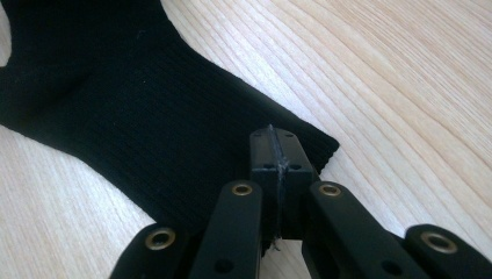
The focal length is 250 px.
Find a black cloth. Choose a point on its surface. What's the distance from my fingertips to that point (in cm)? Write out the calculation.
Where the fingertips would meet: pixel (265, 154), depth ≈ 11.2 cm
Black cloth: pixel (113, 94), depth ≈ 10.4 cm
Ahead = object depth - fingertip depth = 10.4 - 11.2 = -0.8 cm
Right of the fingertips ≈ -6.3 cm
Down from the fingertips ≈ -2.5 cm
Straight-line distance = √(ahead² + right² + down²) = √((-0.8)² + (-6.3)² + (-2.5)²) = 6.8 cm
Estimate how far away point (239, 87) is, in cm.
11.1
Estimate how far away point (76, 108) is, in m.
0.100
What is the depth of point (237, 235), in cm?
5.5
